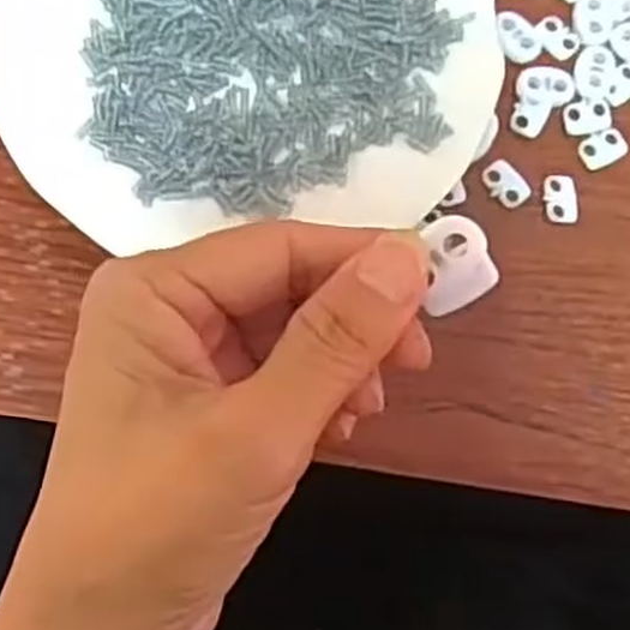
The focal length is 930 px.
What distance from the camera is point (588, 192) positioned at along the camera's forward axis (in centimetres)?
36.4

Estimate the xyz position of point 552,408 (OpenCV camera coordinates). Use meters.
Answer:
(0.087, 0.034, 0.344)

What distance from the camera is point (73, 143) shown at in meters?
0.332

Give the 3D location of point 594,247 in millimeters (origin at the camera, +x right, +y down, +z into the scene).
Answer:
(106, -26, 359)

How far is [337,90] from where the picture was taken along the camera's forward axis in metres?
0.357

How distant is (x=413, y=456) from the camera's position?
32.8 cm

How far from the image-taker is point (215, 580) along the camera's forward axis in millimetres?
193

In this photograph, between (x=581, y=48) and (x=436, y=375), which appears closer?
(x=436, y=375)

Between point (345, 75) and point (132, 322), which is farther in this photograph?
point (345, 75)

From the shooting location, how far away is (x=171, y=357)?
0.674ft

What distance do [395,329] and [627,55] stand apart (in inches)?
8.74

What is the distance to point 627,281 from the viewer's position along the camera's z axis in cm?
35.8

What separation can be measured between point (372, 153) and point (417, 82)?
3.3 centimetres

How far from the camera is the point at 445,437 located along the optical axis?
333mm

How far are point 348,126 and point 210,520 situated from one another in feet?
0.676

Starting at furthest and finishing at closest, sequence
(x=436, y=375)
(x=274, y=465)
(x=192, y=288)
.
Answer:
(x=436, y=375) → (x=192, y=288) → (x=274, y=465)

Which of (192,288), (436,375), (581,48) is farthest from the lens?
(581,48)

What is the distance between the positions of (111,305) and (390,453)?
14.8 centimetres

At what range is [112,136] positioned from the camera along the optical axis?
33.8 cm

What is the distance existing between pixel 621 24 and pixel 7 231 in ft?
0.830

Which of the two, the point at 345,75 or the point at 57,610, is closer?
the point at 57,610

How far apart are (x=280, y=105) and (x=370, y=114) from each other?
0.113 feet

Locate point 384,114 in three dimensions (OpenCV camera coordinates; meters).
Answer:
(0.026, -0.076, 0.354)
